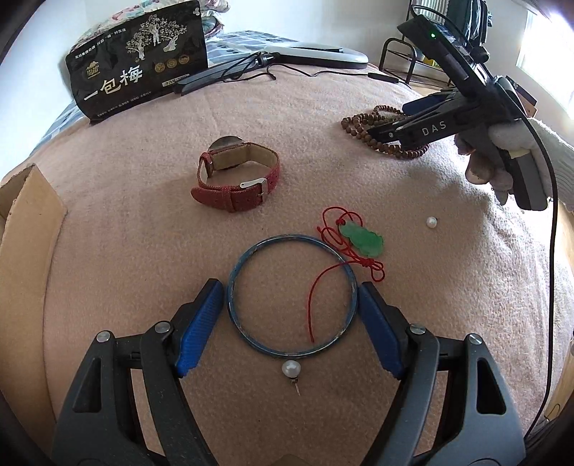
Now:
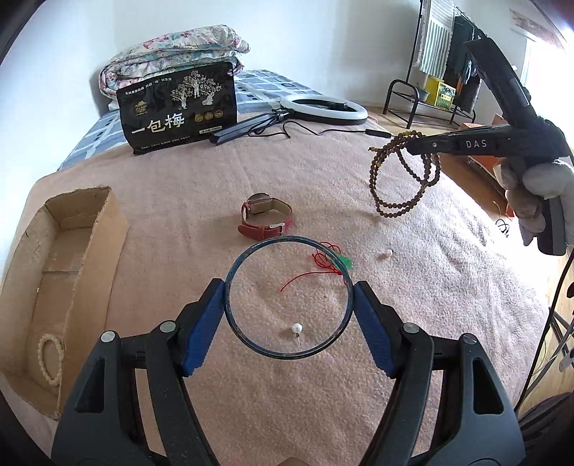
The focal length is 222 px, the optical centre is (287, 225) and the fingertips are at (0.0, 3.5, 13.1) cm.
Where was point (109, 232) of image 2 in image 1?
[32, 222]
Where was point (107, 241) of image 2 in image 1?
[30, 236]
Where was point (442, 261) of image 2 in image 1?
[490, 233]
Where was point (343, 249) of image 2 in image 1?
[365, 217]
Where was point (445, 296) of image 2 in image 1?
[500, 284]
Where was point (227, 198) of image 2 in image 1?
[185, 152]
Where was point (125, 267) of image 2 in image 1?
[58, 268]
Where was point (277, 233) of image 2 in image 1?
[254, 197]
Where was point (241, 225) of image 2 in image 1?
[197, 188]
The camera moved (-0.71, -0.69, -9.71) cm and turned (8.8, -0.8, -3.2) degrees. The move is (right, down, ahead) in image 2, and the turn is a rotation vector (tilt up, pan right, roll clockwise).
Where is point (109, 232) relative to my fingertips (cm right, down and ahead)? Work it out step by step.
In image 1: (32, 222)
Lens distortion: too large to triangulate
Depth by eye: about 18.2 cm
Right of the camera: about -19.3 cm
Down from the camera: about 0.7 cm
From the fingertips = (right, down, depth) - fingertips = (-19.3, 0.7, 18.2) - (0.0, 3.5, 13.1) = (-19.3, -2.8, 5.1) cm
If I closed now, would that point be between the fingertips? no
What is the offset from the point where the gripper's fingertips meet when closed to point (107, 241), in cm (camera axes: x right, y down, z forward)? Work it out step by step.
In image 1: (30, 236)
Lens distortion: too large to triangulate
Depth by eye: about 17.6 cm
Right of the camera: about -19.0 cm
Down from the camera: about 1.7 cm
From the fingertips = (right, down, depth) - fingertips = (-19.0, 1.7, 17.6) - (0.0, 3.5, 13.1) = (-19.0, -1.8, 4.5) cm
If I closed now, would that point be between the fingertips? no
